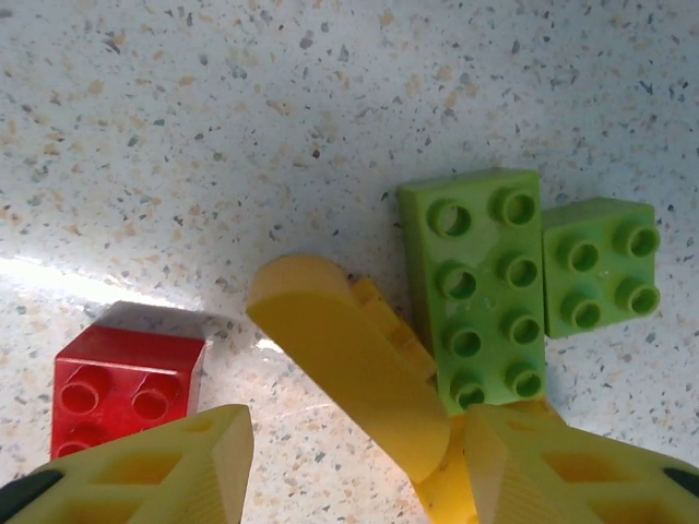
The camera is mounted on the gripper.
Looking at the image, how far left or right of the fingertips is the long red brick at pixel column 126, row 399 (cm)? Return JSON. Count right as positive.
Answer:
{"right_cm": -5.7}
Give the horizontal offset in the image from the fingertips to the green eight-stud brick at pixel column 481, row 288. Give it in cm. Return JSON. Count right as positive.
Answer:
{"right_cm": 3.2}
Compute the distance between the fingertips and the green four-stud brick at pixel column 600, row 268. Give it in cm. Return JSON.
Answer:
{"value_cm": 7.6}
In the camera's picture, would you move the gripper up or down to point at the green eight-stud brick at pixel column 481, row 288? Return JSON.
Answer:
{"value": "up"}
